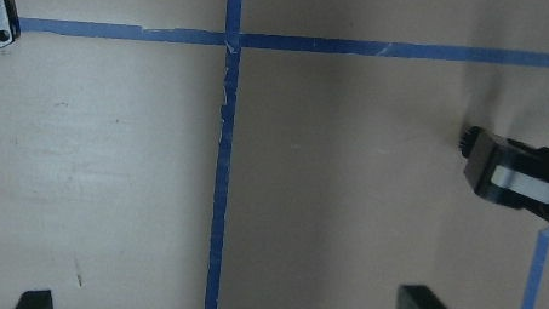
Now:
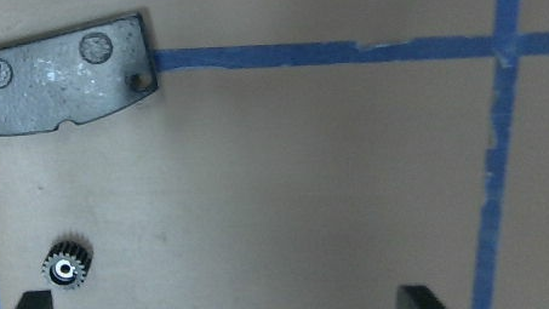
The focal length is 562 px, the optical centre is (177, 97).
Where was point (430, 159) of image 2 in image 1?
[186, 107]
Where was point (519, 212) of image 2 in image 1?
[242, 148]
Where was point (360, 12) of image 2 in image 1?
[145, 8]
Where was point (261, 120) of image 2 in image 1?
[81, 70]
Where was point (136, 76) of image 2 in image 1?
[0, 32]
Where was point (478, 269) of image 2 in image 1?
[216, 183]
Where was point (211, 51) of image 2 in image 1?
[51, 22]
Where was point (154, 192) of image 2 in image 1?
[10, 110]
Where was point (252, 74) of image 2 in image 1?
[76, 40]
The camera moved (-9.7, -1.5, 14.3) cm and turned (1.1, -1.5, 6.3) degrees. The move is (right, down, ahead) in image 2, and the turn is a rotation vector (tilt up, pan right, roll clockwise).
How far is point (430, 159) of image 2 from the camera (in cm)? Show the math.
Match in image 1: (186, 107)
Lens distortion: small
Corrected for the turn = (186, 107) rotated by (-1.1, 1.5, -6.3) degrees = (202, 116)
Shift in x = 202 - 430 = -228 px
Pixels from centre = 202 - 177 = 25 px
Depth = (focal length · move right - pixels from centre · move ahead) / shift = (562 · (-9.7) - 25 · 14.3) / (-228) = (-5451.4 - 357.5) / (-228) = -5808.9 / (-228) = 25.5 cm
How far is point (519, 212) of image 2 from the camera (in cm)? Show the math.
Match in image 1: (242, 148)
Lens distortion: small
Corrected for the turn = (242, 148) rotated by (-1.1, 1.5, -6.3) degrees = (263, 151)
Shift in x = 263 - 519 = -256 px
Pixels from centre = 263 - 177 = 86 px
Depth = (focal length · move right - pixels from centre · move ahead) / shift = (562 · (-9.7) - 86 · 14.3) / (-256) = (-5451.4 - 1229.8) / (-256) = -6681.2 / (-256) = 26.1 cm
